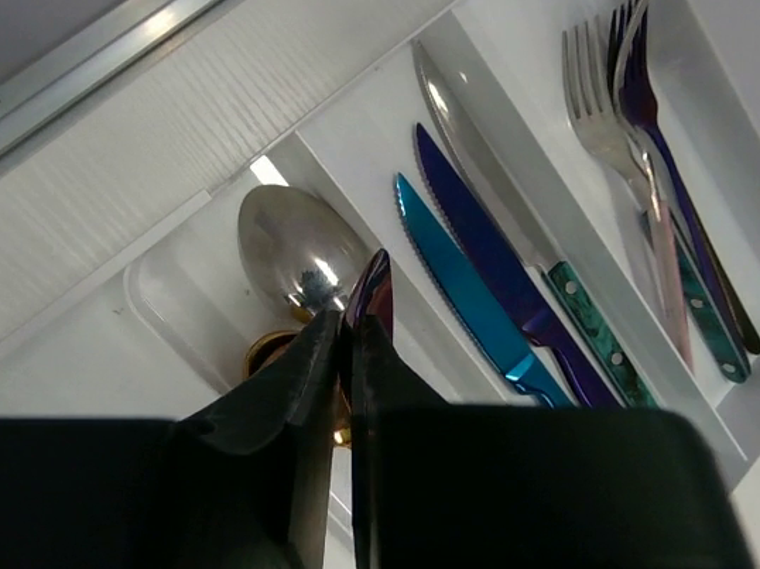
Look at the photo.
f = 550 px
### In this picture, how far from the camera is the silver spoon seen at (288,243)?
8.6 inches from the camera.

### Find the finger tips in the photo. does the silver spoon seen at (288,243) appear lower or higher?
The silver spoon seen at (288,243) is higher in the photo.

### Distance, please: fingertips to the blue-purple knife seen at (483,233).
4.6 inches from the fingertips.

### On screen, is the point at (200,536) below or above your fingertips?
The point at (200,536) appears below the fingertips in the image.

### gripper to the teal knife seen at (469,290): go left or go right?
I'm going with right.

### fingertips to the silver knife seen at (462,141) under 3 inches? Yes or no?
no

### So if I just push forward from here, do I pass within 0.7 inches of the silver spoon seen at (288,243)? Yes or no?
no

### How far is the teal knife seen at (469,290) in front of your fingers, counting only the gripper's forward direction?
Approx. 2.6 inches.

